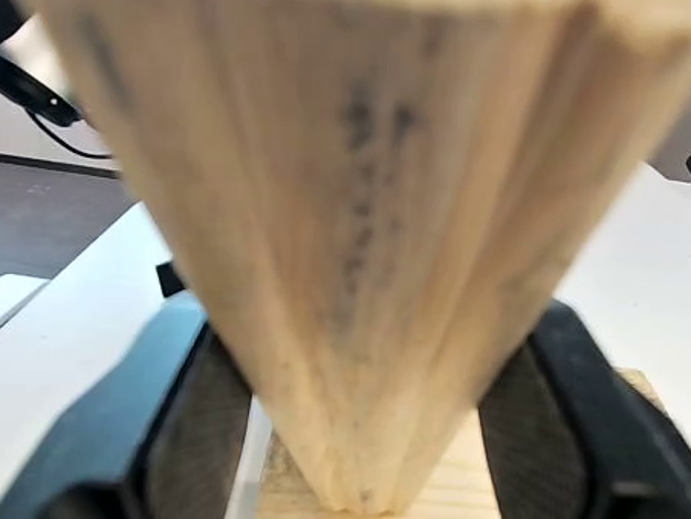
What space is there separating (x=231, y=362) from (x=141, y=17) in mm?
47

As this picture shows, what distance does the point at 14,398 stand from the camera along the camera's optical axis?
0.272 m

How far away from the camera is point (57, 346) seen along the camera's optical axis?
308 millimetres

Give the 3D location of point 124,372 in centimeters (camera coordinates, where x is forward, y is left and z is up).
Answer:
(6.1, 2.9, -1.5)

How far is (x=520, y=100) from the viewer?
5.0 centimetres

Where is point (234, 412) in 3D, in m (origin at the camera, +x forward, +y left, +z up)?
(0.074, 0.018, -0.024)

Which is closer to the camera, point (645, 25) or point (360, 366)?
point (645, 25)

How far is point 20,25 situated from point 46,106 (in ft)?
0.168

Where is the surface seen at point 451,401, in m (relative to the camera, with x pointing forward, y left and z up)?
(0.077, -0.018, -0.024)

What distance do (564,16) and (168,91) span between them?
0.041 m

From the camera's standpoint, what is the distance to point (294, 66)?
0.049 metres

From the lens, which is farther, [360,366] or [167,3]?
[360,366]

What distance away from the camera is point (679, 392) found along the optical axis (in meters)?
0.319

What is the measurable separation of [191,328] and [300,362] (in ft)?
0.054

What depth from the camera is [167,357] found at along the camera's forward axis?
2.45 inches

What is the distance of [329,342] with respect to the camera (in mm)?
65

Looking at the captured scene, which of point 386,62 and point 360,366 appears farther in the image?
point 360,366

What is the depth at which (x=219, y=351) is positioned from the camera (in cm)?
6.8

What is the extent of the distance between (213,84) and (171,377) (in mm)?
36

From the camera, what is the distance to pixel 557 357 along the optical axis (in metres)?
0.062

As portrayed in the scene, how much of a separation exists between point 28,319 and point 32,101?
0.499 feet
